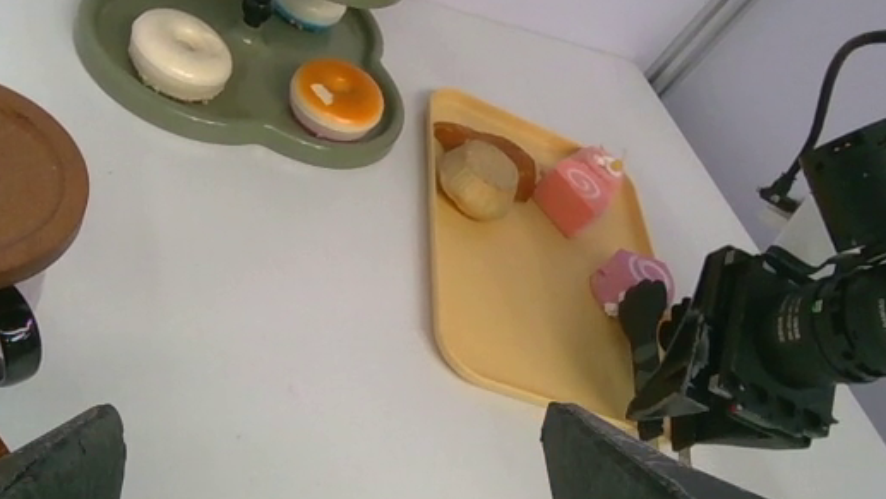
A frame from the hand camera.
Question: How far forward is the orange-topped donut at pixel [335, 88], measured from the fingertips along where the gripper points (centimeters)? Digits only.
Answer: 40

